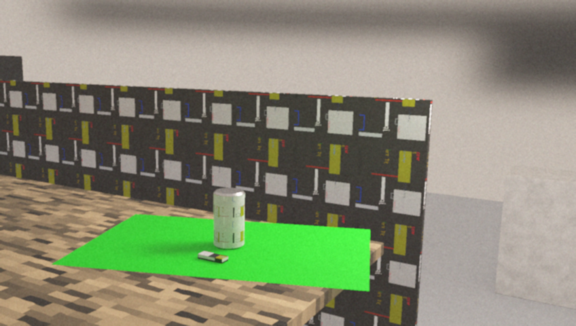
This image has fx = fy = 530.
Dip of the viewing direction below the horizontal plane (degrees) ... 10 deg
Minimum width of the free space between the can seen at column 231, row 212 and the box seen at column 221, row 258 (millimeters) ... 47 millimeters
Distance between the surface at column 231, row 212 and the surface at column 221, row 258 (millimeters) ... 108 millimeters
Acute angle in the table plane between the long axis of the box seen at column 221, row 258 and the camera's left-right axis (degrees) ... 27 deg
